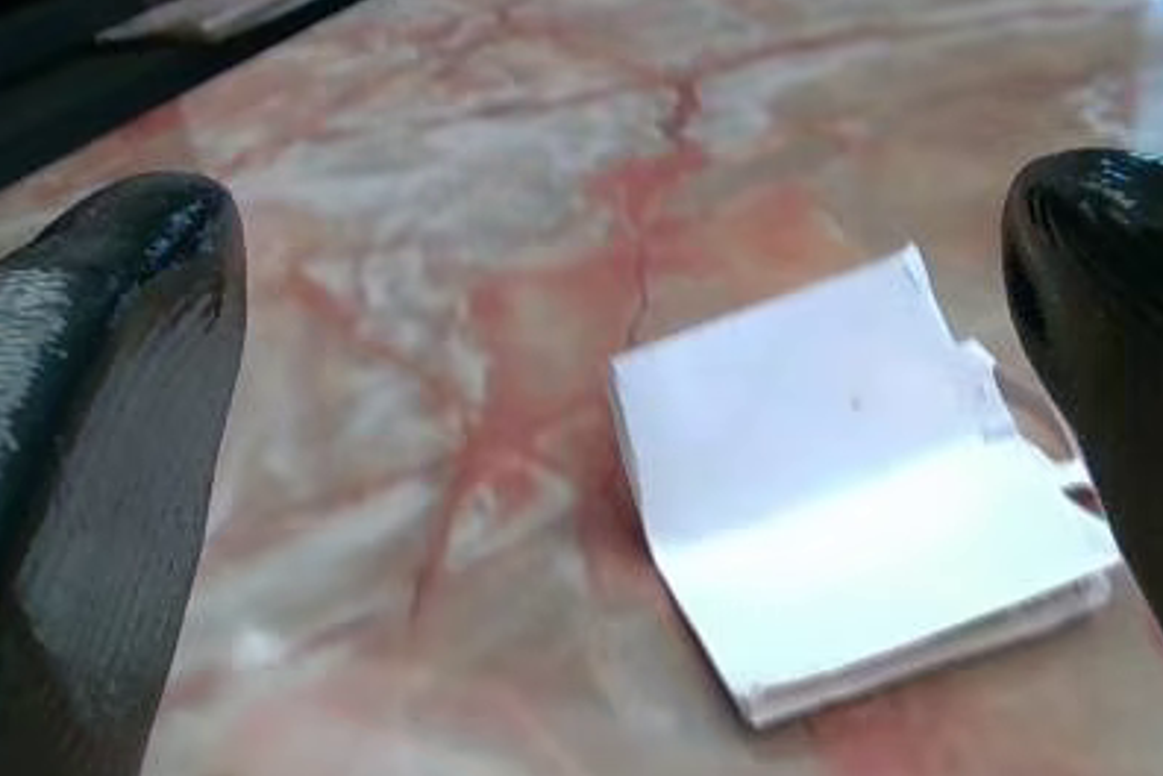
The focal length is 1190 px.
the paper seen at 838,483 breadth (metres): 0.09
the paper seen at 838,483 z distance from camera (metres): 0.28
